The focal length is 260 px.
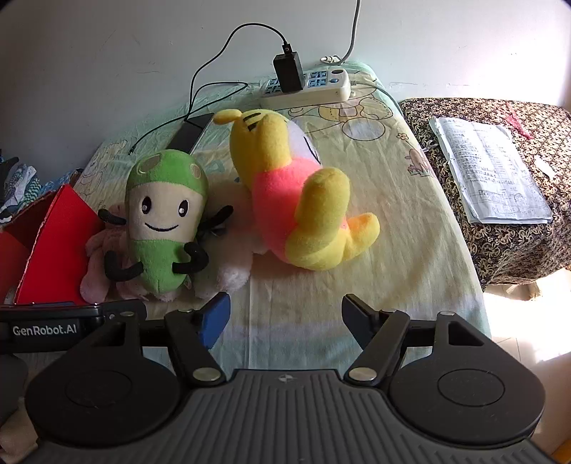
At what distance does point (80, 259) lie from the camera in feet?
0.900

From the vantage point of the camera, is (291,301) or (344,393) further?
(291,301)

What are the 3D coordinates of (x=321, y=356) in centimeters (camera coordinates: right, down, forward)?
(3.0, 10.7, 21.0)

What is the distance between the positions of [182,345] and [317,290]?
189mm

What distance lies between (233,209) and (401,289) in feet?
0.567

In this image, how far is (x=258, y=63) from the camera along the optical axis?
54.4 cm

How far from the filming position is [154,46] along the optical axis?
0.469m

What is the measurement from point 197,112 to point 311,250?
0.501 m

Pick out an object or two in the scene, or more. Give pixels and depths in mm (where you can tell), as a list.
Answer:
- white power strip (307, 87): 419 mm
- red cardboard box (54, 246)
- black charger (288, 73): 390 mm
- green-and-cream plush (164, 221): 203 mm
- pink shirt (275, 199): 202 mm
- patterned side table (498, 245): 344 mm

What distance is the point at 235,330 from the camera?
24.2 cm

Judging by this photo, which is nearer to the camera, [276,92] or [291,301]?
[291,301]

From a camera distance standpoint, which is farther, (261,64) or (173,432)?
(261,64)

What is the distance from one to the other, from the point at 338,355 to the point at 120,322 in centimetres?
18.3

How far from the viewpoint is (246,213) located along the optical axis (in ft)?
0.809

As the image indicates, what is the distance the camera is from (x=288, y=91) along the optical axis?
16.56 inches

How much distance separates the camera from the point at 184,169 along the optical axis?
214mm

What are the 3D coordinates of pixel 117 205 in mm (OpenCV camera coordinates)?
(-237, -37, 319)

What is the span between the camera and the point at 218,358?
22.8 centimetres
